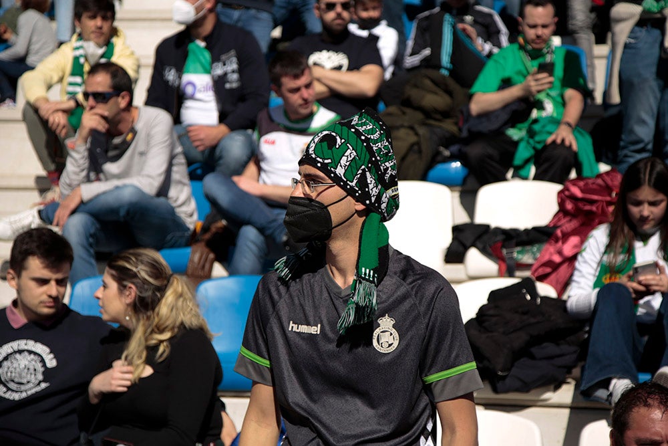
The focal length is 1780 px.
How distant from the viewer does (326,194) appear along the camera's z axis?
12.4 ft

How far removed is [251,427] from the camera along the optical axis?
391 cm

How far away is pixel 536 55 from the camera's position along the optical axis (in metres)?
9.35

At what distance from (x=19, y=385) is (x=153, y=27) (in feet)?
23.1

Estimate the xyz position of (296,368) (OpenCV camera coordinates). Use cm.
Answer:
(-8, 31, 377)

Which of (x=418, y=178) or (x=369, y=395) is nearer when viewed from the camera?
(x=369, y=395)

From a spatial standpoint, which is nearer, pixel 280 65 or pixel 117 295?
pixel 117 295

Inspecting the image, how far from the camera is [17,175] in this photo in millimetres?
10617

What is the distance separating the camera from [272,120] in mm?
9047

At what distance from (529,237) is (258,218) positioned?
131 centimetres

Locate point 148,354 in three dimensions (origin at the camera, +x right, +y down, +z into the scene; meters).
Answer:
(-0.60, 0.42, 5.71)

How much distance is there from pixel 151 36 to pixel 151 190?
426 centimetres

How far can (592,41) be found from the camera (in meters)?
11.1

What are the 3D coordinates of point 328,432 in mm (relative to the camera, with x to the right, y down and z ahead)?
(-12, 433, 3670)

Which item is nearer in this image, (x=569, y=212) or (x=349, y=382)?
(x=349, y=382)

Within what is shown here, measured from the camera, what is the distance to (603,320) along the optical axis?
20.3 ft

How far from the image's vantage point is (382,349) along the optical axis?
3.70 meters

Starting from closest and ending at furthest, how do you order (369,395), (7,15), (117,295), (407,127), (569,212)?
(369,395), (117,295), (569,212), (407,127), (7,15)

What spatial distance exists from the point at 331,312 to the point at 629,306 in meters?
2.65

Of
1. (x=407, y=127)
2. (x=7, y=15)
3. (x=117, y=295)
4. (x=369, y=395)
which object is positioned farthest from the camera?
(x=7, y=15)

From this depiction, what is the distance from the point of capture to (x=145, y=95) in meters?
11.4

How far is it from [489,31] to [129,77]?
9.03 feet

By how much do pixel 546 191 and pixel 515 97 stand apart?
2.75 ft
